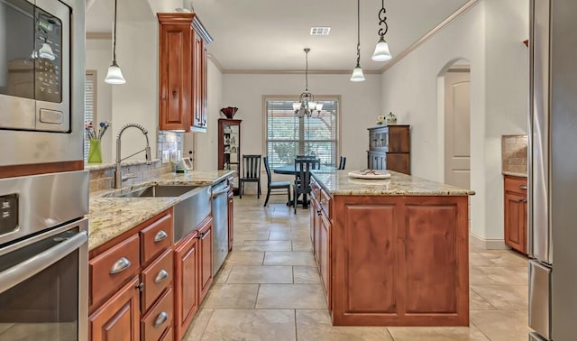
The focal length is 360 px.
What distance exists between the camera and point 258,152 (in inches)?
327

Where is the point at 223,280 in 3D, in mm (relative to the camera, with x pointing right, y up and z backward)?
(-560, -939, -3053)

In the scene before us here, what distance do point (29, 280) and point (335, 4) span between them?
15.3ft

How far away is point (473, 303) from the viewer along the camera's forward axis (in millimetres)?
2598

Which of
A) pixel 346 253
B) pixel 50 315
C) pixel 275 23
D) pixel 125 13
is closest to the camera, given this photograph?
pixel 50 315

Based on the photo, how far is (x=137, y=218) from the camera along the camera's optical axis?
1395mm

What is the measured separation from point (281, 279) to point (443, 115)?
3.72 m

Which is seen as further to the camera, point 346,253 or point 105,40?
point 105,40

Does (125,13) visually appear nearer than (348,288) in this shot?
No

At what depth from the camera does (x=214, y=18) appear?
5039 mm

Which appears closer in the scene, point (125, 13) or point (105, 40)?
point (125, 13)

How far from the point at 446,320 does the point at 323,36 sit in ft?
15.7

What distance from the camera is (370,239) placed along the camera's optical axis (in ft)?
7.29

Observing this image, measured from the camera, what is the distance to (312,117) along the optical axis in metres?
8.37

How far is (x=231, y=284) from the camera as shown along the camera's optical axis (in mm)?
2953

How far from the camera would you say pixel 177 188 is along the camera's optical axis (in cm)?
286

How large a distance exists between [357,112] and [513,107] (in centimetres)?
455

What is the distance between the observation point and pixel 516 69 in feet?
12.9

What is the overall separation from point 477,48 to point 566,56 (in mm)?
4071

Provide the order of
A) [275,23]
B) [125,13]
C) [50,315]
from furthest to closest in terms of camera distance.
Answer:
[275,23] → [125,13] → [50,315]

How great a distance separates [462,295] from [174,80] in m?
2.92

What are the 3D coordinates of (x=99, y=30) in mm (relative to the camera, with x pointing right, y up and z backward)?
(-2925, 2171, -5516)

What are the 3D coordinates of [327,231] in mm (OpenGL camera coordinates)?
(266, -413, -2416)
